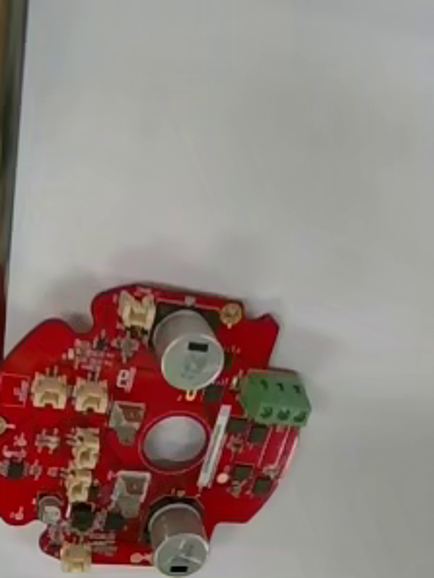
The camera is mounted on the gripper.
distance from camera to the spot at pixel 18,541?
Options: 10.5 centimetres | 22.5 centimetres
22.5 centimetres
Which of the spot at pixel 271,532 and the spot at pixel 397,185 is at the greater distance from the camera?
Options: the spot at pixel 397,185 | the spot at pixel 271,532
the spot at pixel 271,532
Of the two, the spot at pixel 384,24 and the spot at pixel 419,438, which one is farther back?
Options: the spot at pixel 384,24 | the spot at pixel 419,438
the spot at pixel 419,438
